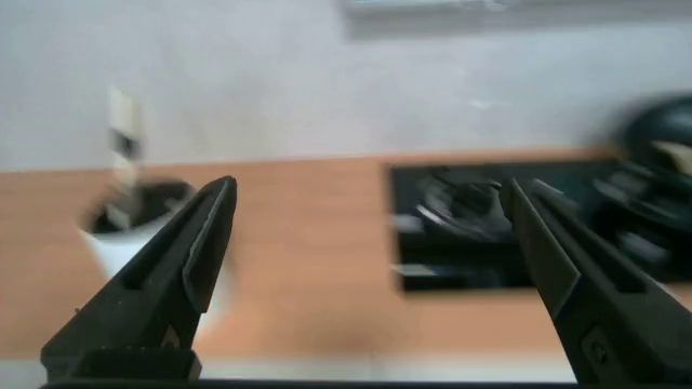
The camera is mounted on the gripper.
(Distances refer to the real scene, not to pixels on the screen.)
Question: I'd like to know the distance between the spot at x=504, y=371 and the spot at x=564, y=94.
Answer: 674 mm

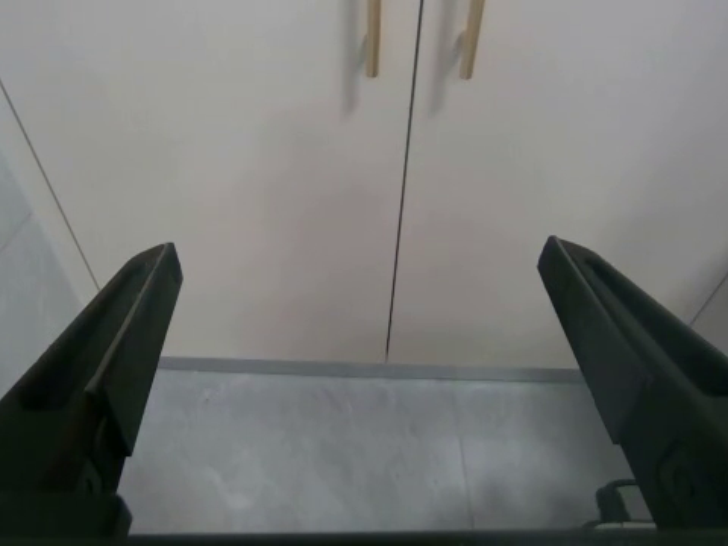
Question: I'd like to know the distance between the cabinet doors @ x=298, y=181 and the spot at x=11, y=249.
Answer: 337 mm

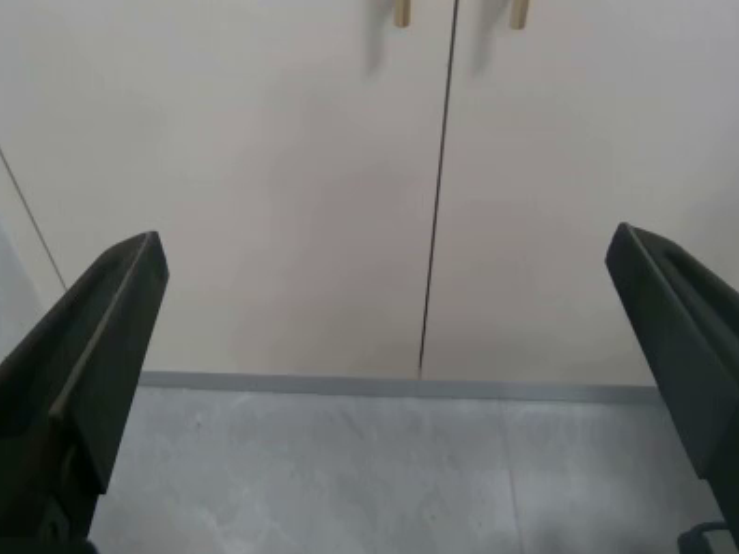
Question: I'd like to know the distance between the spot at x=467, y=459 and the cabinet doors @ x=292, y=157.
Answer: 502 mm

